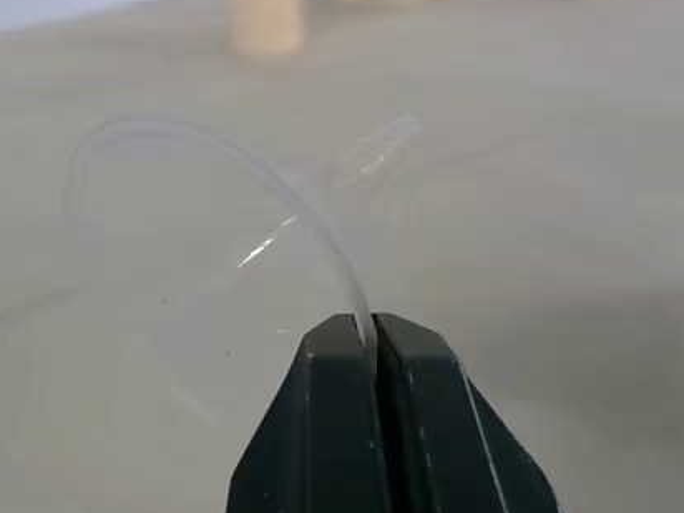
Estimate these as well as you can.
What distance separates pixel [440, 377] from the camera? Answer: ~73 mm.
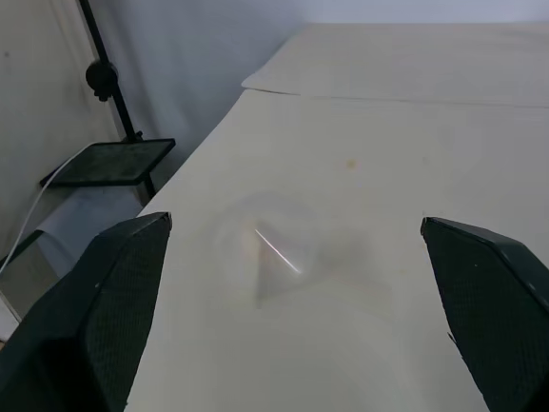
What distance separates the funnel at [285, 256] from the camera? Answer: ~242 mm.
